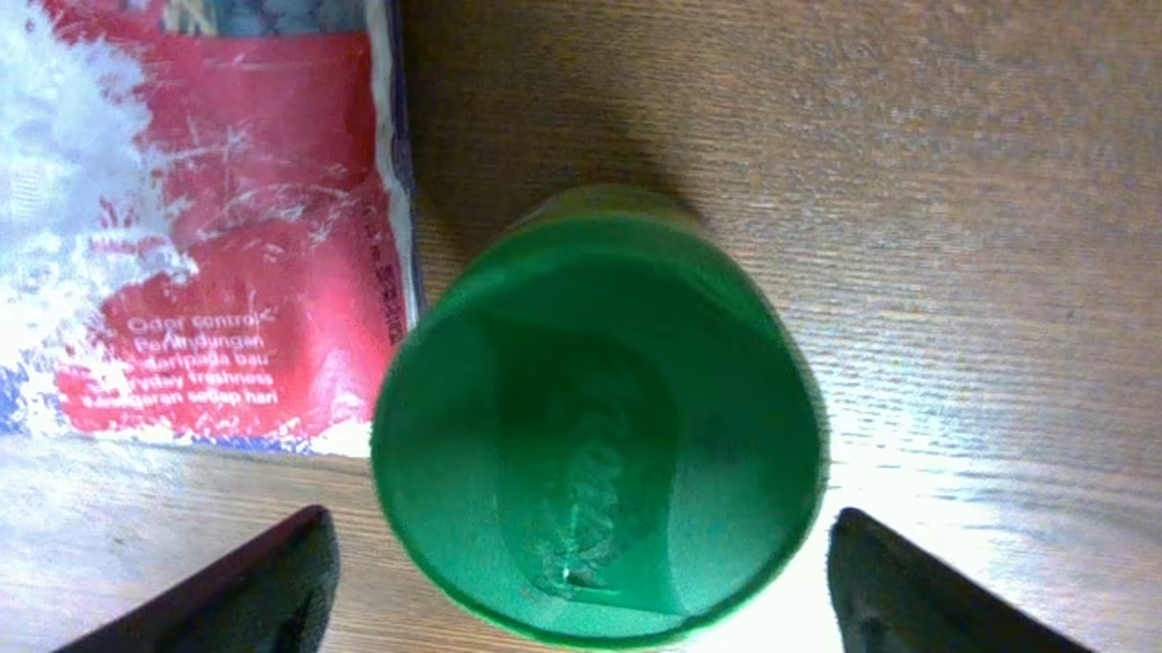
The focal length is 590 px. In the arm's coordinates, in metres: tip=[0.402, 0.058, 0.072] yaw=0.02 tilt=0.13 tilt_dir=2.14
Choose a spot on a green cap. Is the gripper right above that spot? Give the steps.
Green cap: pixel (600, 461)
Spot straight below the gripper: (574, 540)
Gap right in the picture ≈ 0.004 m
Gap up in the picture ≈ 0.020 m
Picture right, in the arm's axes = (cos(yaw), sin(yaw)) = (cos(0.02), sin(0.02)) = (1.000, 0.020)
Picture up, in the arm's axes = (-sin(yaw), cos(yaw)) = (-0.020, 1.000)
Move = gap right × picture right + gap up × picture up = 0.004 × (1.000, 0.020) + 0.020 × (-0.020, 1.000) = (0.004, 0.020) m
New position = tip + move = (0.402, 0.058) + (0.004, 0.020) = (0.406, 0.078) m
Distance to move = √(0.004² + 0.020²) = 0.02040 m
Lined up (within 0.02 m)? 0.02040 ≥ 0.02, so no
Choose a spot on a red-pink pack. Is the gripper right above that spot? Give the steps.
Red-pink pack: pixel (200, 216)
Spot straight below the gripper: (574, 540)
Gap right in the picture ≈ -0.066 m
Gap up in the picture ≈ 0.048 m
Picture right, in the arm's axes = (cos(yaw), sin(yaw)) = (cos(0.02), sin(0.02)) = (1.000, 0.020)
Picture up, in the arm's axes = (-sin(yaw), cos(yaw)) = (-0.020, 1.000)
Move = gap right × picture right + gap up × picture up = -0.066 × (1.000, 0.020) + 0.048 × (-0.020, 1.000) = (-0.067, 0.047) m
New position = tip + move = (0.402, 0.058) + (-0.067, 0.047) = (0.335, 0.105) m
Distance to move = √((-0.067)² + 0.047²) = 0.082 m
Lined up (within 0.02 m)? 0.082 ≥ 0.02, so no
